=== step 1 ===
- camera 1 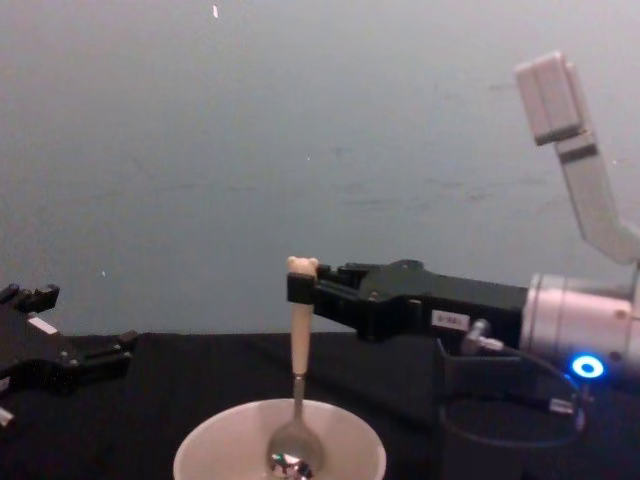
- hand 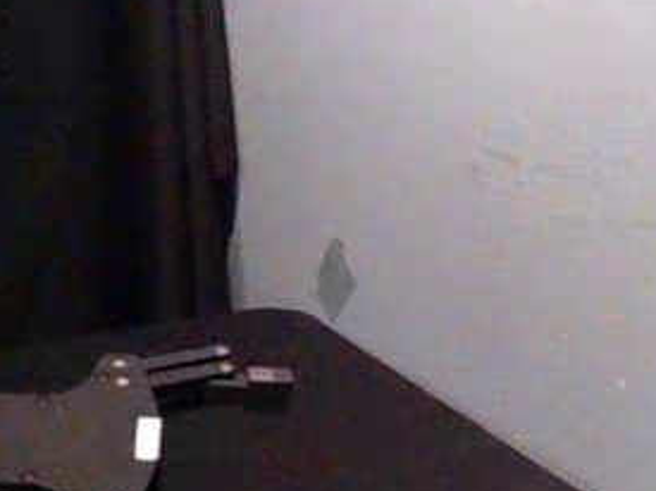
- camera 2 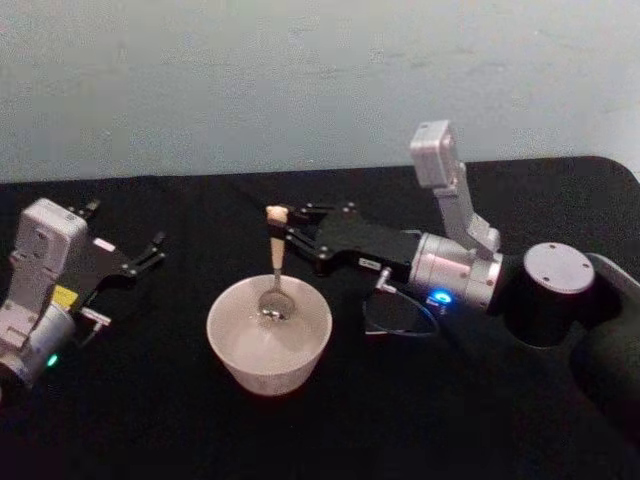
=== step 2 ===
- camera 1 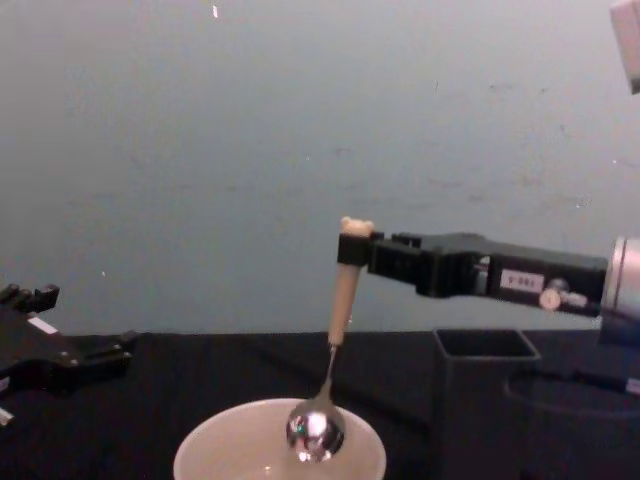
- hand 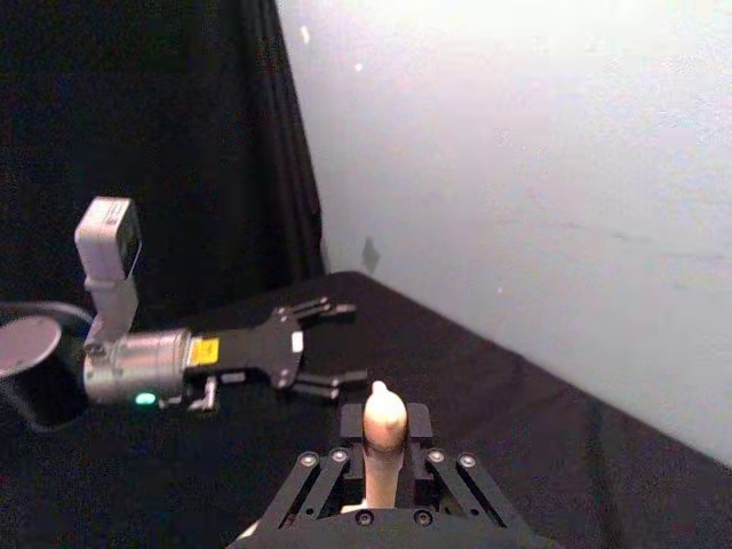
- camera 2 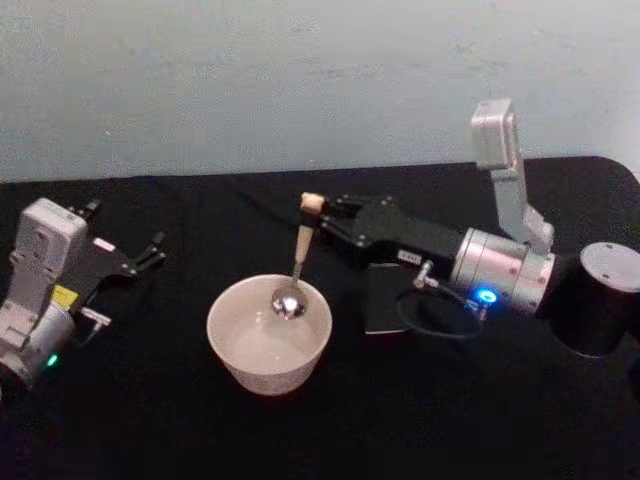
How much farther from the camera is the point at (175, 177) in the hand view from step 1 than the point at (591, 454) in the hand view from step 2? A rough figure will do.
22 inches
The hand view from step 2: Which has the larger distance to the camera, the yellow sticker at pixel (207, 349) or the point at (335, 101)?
The point at (335, 101)
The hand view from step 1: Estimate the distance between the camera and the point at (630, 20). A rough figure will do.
19 inches
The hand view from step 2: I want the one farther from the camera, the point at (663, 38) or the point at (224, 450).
The point at (224, 450)
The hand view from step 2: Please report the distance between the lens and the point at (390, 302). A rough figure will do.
30 inches
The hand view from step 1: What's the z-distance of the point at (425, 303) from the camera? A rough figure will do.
27 inches
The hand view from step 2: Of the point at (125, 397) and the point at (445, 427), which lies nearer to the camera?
The point at (125, 397)
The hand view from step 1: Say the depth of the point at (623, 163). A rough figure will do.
20 inches
